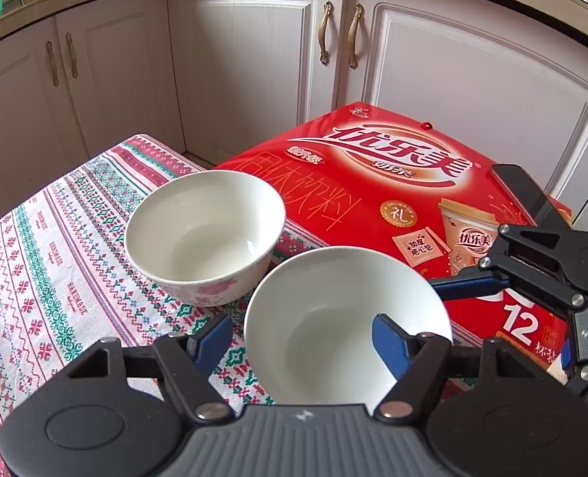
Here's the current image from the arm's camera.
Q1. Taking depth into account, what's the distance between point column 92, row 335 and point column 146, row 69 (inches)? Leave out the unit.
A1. 38

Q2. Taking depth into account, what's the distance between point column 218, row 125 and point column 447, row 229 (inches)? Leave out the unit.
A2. 34

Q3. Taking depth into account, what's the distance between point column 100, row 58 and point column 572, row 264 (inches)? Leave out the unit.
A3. 42

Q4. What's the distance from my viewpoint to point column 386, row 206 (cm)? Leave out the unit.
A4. 32

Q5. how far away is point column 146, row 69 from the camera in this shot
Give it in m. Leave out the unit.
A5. 0.83

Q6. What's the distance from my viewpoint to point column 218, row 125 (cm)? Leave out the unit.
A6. 96

